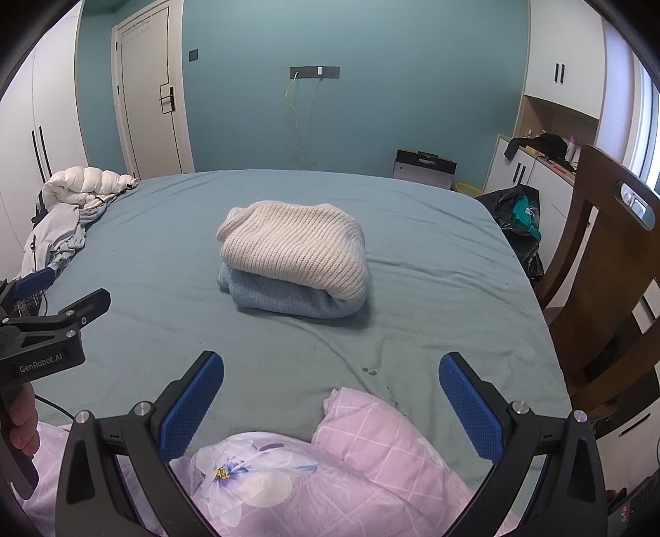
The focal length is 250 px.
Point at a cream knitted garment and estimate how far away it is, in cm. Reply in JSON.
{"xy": [303, 245], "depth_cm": 40.5}
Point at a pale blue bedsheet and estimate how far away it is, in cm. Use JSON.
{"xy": [450, 284], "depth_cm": 55.0}
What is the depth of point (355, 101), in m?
1.38
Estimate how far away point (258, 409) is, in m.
0.34
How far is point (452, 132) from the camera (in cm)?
142.2
